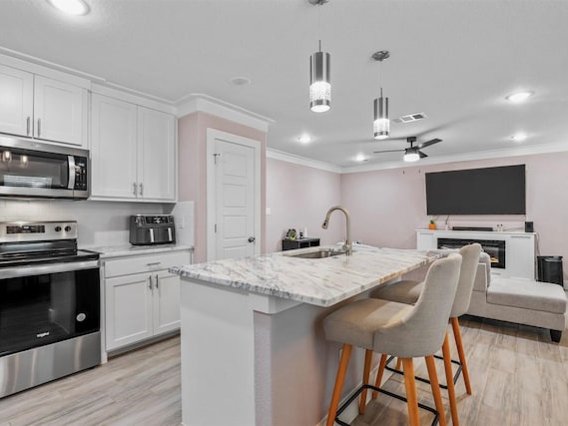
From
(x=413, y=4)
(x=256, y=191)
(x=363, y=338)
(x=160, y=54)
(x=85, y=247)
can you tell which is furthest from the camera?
(x=256, y=191)

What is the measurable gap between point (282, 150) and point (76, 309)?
4.19m

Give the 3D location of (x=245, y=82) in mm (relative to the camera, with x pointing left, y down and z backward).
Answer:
(348, -1156, -2845)

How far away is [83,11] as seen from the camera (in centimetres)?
182

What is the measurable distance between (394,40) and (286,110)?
5.11 ft

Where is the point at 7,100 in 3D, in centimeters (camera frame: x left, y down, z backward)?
(202, -82, -228)

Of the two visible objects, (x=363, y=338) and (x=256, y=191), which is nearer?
(x=363, y=338)

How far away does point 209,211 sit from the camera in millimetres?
3280

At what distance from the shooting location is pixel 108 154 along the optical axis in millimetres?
2886

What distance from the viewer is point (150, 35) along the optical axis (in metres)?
2.10

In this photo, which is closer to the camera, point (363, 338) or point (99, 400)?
point (363, 338)

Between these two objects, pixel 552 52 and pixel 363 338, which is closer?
pixel 363 338

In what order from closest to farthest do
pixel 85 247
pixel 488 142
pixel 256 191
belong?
pixel 85 247, pixel 256 191, pixel 488 142

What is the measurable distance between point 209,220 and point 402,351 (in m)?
2.33

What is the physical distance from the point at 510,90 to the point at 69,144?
3.98 meters

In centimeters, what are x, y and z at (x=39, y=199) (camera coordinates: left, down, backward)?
(198, -11, -254)

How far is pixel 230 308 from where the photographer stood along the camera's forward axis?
1495 mm

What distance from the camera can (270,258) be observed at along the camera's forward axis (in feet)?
6.89

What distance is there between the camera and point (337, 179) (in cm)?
775

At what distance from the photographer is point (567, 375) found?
99.4 inches

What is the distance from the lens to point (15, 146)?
2264 mm

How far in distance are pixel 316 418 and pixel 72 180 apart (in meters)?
2.47

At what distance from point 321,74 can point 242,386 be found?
5.04 ft
